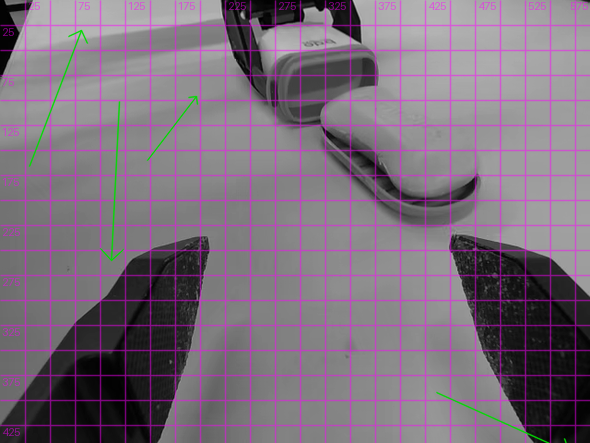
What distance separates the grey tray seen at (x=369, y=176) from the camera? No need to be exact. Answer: Approx. 17 cm.
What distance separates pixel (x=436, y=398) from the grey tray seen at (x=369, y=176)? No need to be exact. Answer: Approx. 10 cm.
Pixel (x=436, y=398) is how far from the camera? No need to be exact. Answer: Approx. 11 cm.
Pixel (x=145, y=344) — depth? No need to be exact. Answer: Approx. 6 cm.
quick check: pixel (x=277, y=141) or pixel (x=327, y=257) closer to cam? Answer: Pixel (x=327, y=257).
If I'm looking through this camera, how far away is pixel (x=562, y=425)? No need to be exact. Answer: Approx. 6 cm.
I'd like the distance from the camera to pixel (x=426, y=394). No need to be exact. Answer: Approx. 11 cm.
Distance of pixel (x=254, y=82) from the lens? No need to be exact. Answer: Approx. 25 cm.
